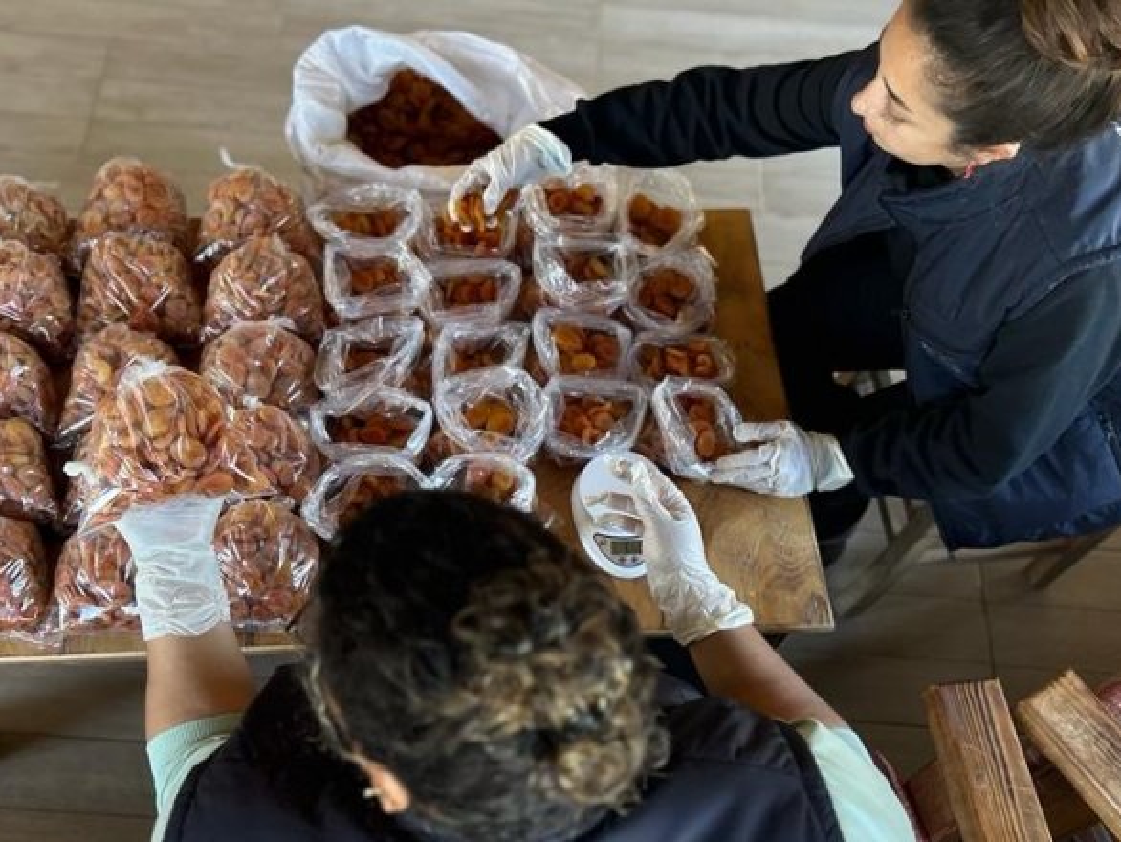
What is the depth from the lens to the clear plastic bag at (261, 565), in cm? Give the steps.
Opposite edges: (267, 499), (267, 632)
Real span across the view: about 14.1 cm
Span in pixels = 632 - 499 = 133 px
Focal length: about 1140 px
Depth = focal length * real span / span in pixels = 1140 * 14.1 / 133 = 120.9 cm
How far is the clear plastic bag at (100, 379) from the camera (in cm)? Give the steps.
Opposite edges: (55, 442), (172, 348)
Real span across the view: about 17.3 cm
Span in pixels = sqrt((172 - 55)^2 + (442 - 348)^2) = 150 px
Depth = focal length * real span / span in pixels = 1140 * 17.3 / 150 = 131.5 cm
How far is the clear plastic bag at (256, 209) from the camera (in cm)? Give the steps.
Opposite edges: (197, 235), (316, 235)
Real span across the view: about 15.6 cm
Span in pixels = 316 - 197 = 119 px
Depth = focal length * real span / span in pixels = 1140 * 15.6 / 119 = 149.4 cm
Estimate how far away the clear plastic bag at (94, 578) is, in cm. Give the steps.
Opposite edges: (96, 525), (96, 631)
Real span across the view: about 11.2 cm
Span in pixels = 631 - 525 = 106 px
Depth = focal length * real span / span in pixels = 1140 * 11.2 / 106 = 120.5 cm
